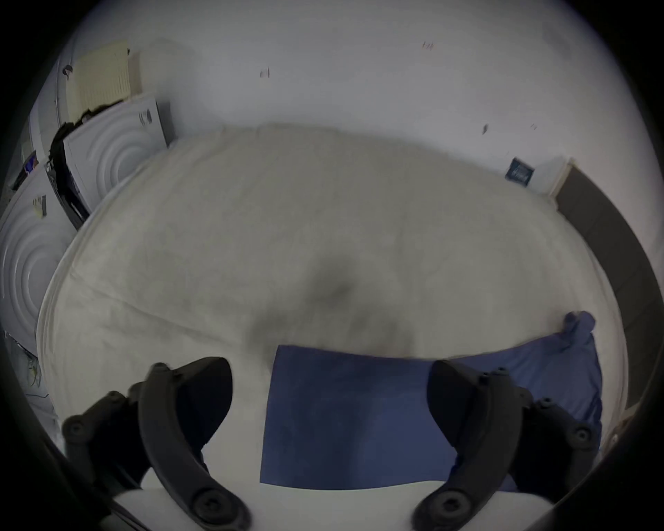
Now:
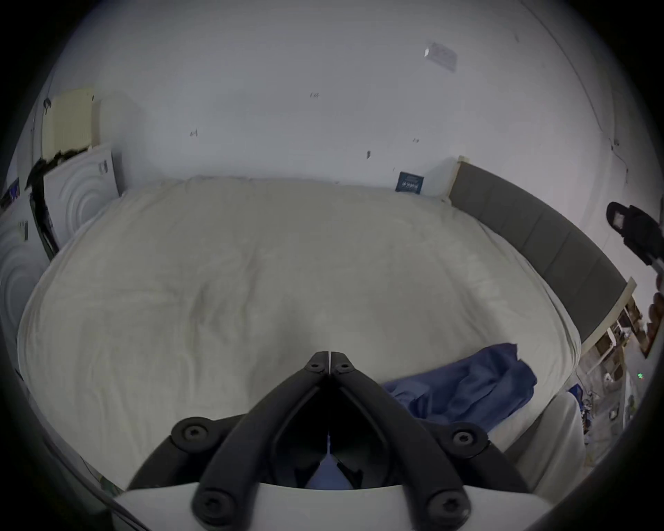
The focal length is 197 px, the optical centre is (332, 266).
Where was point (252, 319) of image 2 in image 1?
hidden
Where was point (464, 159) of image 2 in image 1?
[575, 163]
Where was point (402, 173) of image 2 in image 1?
[514, 160]
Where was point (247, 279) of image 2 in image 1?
[419, 337]
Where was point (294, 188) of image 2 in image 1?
[411, 154]
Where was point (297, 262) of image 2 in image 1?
[476, 301]
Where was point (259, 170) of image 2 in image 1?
[353, 123]
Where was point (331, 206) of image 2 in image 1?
[469, 194]
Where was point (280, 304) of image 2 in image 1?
hidden
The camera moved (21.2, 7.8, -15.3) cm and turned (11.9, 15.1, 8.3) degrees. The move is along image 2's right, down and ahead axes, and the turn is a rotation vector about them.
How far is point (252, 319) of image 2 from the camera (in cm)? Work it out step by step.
Same point in image 1: hidden, so can't triangulate
Depth by eye ≈ 28.2 cm
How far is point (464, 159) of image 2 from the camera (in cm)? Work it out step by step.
Same point in image 1: (575, 163)
Lens distortion: too large to triangulate
Depth by eye ≈ 93.2 cm
